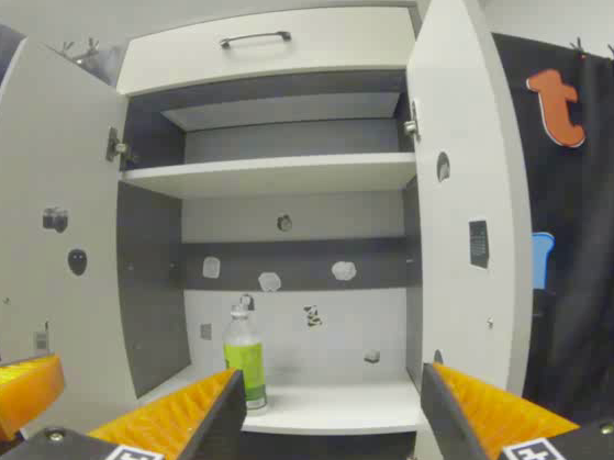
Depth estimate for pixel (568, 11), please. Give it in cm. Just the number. 94.1
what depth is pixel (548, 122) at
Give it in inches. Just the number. 30.3
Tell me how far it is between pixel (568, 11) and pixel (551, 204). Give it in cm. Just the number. 116.0
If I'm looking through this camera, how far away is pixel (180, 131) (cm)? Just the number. 72.5
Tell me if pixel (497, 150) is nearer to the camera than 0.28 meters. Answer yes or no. yes
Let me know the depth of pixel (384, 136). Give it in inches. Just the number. 29.0
